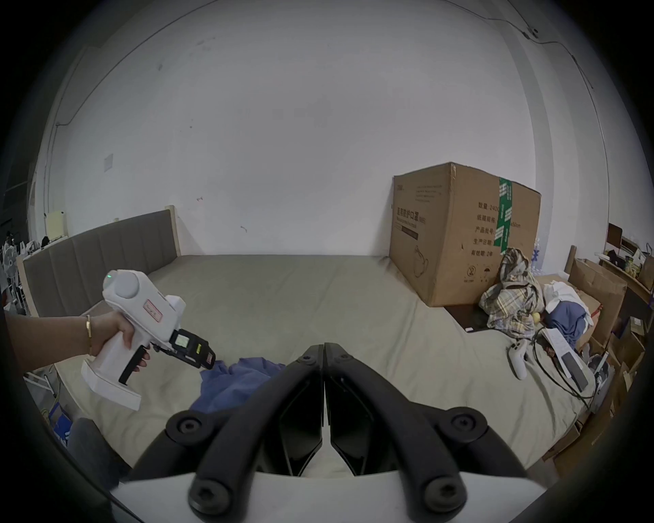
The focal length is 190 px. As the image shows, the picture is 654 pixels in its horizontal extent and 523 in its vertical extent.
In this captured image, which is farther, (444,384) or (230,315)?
(230,315)

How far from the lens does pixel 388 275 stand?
884mm

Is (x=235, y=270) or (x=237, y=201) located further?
(x=237, y=201)

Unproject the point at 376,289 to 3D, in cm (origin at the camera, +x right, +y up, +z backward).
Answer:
(19.4, -10.9, -74.4)

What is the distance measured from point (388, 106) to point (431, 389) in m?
1.310

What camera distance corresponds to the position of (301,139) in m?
0.963

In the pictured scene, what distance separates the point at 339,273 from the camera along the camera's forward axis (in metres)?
0.892

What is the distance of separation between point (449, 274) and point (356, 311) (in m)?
0.344

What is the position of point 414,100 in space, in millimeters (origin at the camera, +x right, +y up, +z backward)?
(531, 982, -828)

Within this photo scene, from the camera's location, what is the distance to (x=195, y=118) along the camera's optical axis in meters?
0.886

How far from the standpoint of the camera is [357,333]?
0.501m

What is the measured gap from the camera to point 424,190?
0.664 metres

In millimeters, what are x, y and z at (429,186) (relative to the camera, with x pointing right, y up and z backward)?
(380, 281, -625)

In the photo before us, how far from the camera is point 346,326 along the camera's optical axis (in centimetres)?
53.0

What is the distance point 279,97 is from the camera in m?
0.863

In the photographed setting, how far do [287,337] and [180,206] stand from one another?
4.211 ft

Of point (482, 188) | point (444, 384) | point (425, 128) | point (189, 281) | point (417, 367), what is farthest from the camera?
point (425, 128)

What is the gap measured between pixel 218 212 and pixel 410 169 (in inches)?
48.49

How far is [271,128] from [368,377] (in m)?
1.251

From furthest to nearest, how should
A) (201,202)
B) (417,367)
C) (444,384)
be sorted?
(201,202), (417,367), (444,384)

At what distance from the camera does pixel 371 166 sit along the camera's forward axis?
3.303 ft

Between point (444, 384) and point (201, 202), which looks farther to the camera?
point (201, 202)

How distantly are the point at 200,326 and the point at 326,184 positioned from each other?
36.77 inches
